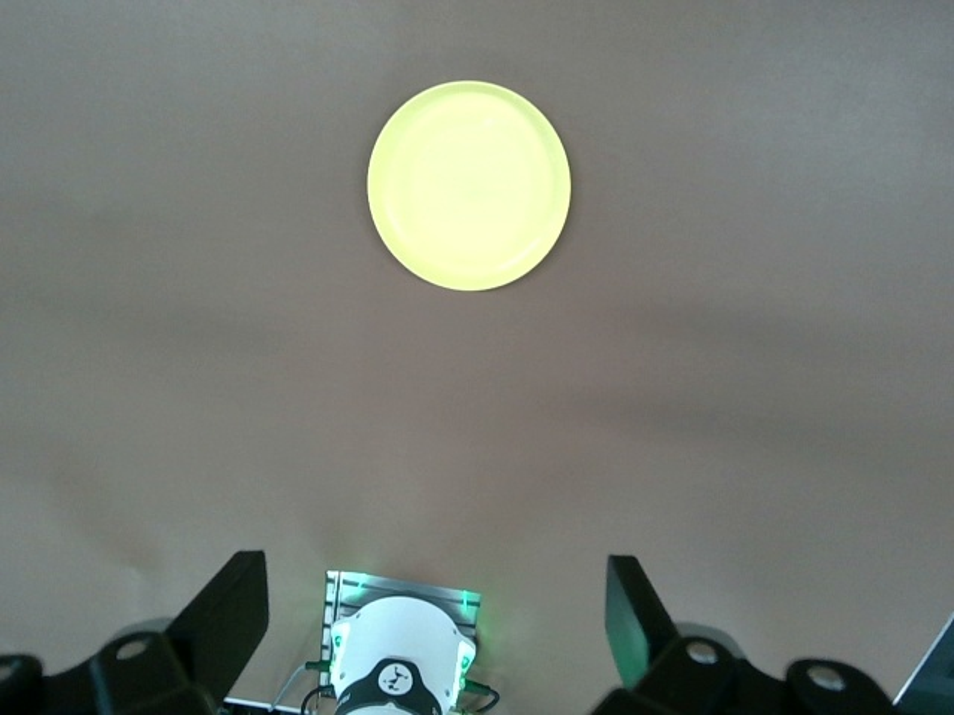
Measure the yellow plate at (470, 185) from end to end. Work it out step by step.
Real size ≈ 18.7 cm
Endpoints: (469, 81), (469, 291)
Size in the image = 291 - 81 = 210 px
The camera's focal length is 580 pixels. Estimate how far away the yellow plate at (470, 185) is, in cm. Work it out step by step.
Distance from the camera = focal length · real size / size in the image = 580 · 18.7 / 210 = 51.6 cm
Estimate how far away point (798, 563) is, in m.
0.67
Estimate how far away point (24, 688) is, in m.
0.10
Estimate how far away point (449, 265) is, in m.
0.56
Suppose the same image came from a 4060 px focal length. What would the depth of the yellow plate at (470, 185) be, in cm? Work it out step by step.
Distance from the camera = focal length · real size / size in the image = 4060 · 18.7 / 210 = 361.5 cm
